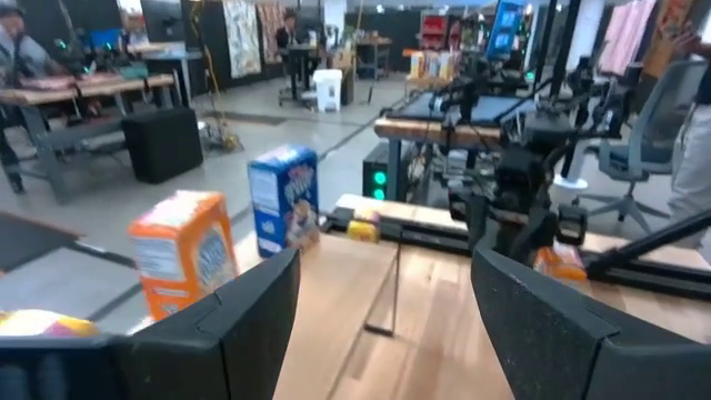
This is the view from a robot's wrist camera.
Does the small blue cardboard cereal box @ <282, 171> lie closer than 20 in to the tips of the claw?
yes

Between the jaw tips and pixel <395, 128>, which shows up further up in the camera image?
pixel <395, 128>

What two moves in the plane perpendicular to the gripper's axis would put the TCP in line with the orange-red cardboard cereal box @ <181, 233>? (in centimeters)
left: 14 cm and down: 5 cm

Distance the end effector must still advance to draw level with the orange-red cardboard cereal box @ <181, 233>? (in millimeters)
138 mm

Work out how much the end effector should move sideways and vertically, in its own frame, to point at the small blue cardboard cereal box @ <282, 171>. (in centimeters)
left: 9 cm and down: 4 cm

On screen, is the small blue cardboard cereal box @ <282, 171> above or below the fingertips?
above

